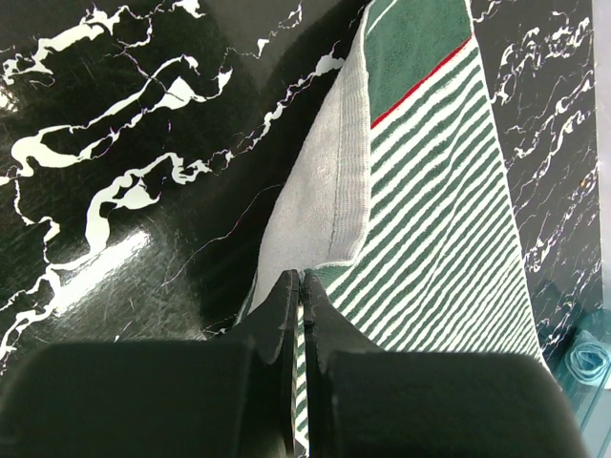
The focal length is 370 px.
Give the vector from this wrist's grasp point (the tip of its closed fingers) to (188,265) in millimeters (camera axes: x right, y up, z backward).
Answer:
(-72, -2, -84)

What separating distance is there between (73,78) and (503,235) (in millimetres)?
446

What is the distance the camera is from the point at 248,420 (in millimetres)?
39

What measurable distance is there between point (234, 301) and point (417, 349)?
0.236 metres

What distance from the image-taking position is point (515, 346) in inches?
21.37

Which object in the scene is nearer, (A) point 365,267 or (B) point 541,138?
(A) point 365,267

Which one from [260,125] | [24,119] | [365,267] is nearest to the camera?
[24,119]

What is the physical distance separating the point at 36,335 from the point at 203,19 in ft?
0.633

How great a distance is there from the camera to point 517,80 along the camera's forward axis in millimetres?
400

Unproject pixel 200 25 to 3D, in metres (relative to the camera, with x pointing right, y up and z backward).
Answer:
(-0.059, 0.115, -0.205)

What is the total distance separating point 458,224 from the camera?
379 millimetres

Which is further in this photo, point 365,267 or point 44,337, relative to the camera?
point 365,267

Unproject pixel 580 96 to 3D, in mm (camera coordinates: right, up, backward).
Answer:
(370, 183, -496)

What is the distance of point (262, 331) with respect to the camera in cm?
8.4

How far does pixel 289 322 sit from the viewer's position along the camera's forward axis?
9.2 centimetres

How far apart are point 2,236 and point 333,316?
0.174m

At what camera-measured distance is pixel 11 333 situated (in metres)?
0.187

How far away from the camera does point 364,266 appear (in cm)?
30.4

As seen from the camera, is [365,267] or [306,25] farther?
[365,267]

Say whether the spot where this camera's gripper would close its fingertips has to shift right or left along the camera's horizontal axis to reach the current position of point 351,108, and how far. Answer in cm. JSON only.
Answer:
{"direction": "right", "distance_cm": 2.8}

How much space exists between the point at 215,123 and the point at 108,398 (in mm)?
211

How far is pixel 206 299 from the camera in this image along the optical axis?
0.246 m

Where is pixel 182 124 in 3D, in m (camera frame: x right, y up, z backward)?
(-0.071, 0.062, -0.212)

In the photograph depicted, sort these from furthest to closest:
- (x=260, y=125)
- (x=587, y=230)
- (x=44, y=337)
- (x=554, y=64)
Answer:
(x=587, y=230)
(x=554, y=64)
(x=260, y=125)
(x=44, y=337)

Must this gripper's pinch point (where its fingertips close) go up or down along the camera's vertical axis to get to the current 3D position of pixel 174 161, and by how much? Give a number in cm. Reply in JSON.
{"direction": "up", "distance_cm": 6.0}

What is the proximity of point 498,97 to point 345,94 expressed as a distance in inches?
9.82

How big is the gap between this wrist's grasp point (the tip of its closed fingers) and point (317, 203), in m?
0.068
